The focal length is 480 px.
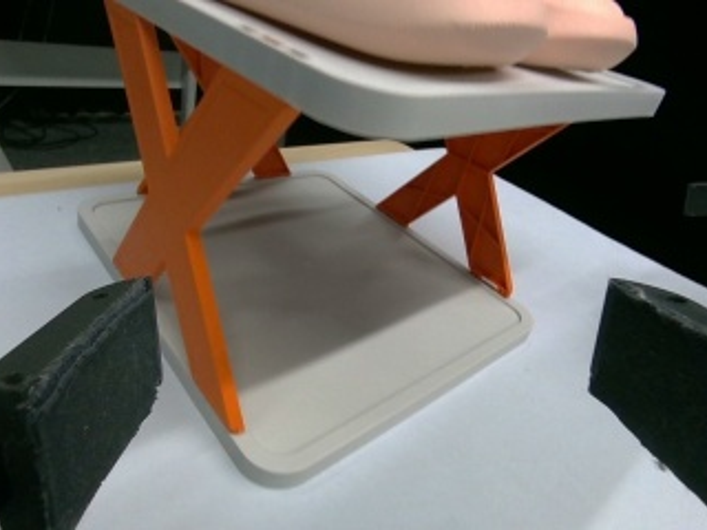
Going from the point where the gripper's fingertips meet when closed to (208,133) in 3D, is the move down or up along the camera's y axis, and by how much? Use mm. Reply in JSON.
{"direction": "up", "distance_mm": 56}

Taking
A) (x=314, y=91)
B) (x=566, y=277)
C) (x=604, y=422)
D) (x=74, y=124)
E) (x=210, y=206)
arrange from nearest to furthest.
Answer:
(x=314, y=91)
(x=210, y=206)
(x=604, y=422)
(x=566, y=277)
(x=74, y=124)

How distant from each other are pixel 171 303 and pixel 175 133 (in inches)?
4.37

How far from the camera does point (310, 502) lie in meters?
0.21

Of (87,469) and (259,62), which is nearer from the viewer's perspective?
(87,469)

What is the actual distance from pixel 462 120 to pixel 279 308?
188 millimetres

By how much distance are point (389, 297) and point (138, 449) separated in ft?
0.61

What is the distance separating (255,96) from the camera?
15.2cm

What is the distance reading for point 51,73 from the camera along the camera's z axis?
1685mm

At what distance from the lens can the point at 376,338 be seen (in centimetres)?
29.7

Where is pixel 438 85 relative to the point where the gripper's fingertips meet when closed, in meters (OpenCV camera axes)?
(0.020, -0.061, 0.029)

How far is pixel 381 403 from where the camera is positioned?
255 millimetres

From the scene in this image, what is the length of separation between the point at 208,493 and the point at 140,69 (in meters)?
0.18

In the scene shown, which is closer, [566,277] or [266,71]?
[266,71]

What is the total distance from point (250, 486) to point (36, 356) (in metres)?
0.17

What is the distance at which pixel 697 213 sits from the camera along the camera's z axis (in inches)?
14.68

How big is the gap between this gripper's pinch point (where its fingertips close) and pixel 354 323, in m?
0.19

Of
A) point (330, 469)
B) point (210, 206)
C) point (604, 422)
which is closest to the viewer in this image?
point (210, 206)

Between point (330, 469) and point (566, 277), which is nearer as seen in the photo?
point (330, 469)

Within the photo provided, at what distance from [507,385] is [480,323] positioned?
49 mm

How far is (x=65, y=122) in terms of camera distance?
2.00 m

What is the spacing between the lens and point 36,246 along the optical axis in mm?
303

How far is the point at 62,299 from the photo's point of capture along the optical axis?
270 millimetres

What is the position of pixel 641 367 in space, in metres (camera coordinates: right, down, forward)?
(0.049, 0.017, 0.083)

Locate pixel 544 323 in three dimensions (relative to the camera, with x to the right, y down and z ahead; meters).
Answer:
(0.147, 0.045, 0.374)

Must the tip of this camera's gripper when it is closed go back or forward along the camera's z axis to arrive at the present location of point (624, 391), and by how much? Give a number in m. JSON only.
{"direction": "back", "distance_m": 0.028}

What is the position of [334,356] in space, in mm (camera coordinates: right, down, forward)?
(-11, 53, 275)
